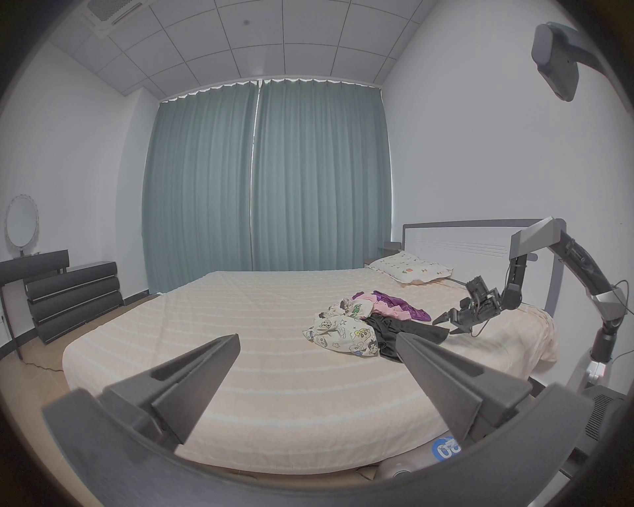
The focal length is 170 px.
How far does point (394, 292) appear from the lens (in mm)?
972

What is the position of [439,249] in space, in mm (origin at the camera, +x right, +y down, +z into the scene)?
(996, -29, 1208)

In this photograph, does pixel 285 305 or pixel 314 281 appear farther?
pixel 314 281

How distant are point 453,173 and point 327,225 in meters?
1.363

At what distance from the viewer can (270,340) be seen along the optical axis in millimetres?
539

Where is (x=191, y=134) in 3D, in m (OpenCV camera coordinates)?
(-1.627, -1.546, 1.642)

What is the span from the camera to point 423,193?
139.6 cm

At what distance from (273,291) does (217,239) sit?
1.285 meters

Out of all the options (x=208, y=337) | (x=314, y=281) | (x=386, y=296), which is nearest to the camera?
(x=208, y=337)

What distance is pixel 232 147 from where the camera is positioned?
5.698 ft

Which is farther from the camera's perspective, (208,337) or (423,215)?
(423,215)

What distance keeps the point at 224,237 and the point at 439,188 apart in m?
2.244

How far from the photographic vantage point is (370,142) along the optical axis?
74.73 inches

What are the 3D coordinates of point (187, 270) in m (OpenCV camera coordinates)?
(-1.652, 0.225, 1.874)

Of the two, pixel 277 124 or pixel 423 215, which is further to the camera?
pixel 277 124

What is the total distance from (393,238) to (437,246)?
786 millimetres

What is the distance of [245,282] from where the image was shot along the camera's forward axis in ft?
4.086

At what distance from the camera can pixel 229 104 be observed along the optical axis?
164.3 centimetres

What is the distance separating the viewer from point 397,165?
5.883 ft

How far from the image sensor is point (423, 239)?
140.3cm

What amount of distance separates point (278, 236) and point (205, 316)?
4.438 feet

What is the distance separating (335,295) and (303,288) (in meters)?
0.242

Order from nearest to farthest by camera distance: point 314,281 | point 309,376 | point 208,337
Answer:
point 309,376, point 208,337, point 314,281
